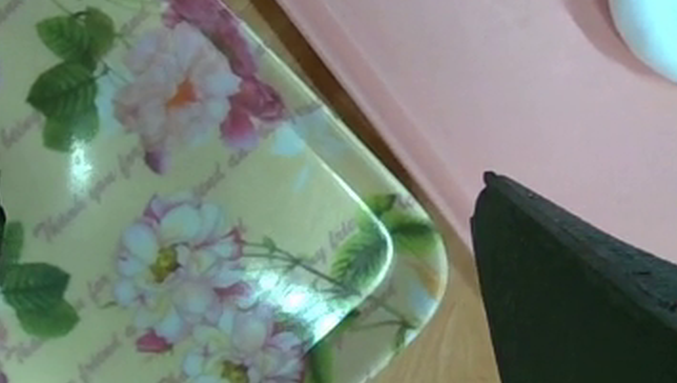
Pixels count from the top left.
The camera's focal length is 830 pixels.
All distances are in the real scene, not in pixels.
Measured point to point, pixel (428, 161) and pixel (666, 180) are 0.069 m apart.
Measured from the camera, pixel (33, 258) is 0.211 m away.
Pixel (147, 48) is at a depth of 0.202 m.
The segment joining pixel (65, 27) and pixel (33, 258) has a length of 0.061 m.
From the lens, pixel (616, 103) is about 0.232 m away.
